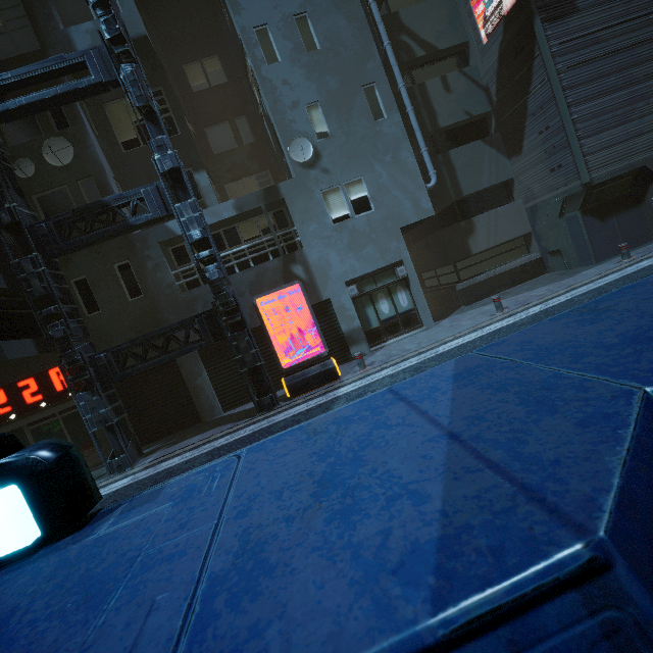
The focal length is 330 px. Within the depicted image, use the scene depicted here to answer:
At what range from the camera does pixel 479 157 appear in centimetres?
1411

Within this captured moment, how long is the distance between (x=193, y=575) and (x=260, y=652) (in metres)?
0.37

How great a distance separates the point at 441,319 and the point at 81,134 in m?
14.6

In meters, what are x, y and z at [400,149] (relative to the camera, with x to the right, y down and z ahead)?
(2.76, -6.61, 12.19)

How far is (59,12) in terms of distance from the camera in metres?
10.9

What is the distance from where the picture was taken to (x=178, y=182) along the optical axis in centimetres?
972

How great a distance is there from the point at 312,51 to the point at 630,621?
50.0 feet

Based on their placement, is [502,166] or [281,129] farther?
[502,166]

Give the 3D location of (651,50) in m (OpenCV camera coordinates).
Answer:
(11.49, -9.76, 11.55)

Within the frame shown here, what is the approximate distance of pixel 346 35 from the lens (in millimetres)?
11805

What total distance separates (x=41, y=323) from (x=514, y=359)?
458 inches

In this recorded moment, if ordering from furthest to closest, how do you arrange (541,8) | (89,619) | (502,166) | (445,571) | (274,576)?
(502,166) > (541,8) > (89,619) > (274,576) > (445,571)

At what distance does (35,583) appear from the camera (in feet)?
3.76

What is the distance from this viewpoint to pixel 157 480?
7.84m

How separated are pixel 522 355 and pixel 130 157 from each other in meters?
15.4

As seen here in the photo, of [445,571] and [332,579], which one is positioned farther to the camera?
[332,579]

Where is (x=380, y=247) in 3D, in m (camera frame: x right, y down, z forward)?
(2.01, -2.96, 12.24)

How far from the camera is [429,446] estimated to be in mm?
1040

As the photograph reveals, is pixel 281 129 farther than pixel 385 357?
Yes

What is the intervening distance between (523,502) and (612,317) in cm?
126

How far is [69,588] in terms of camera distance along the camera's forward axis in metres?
1.03

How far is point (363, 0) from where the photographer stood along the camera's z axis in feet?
40.1

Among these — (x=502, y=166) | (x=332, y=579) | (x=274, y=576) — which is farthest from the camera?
(x=502, y=166)
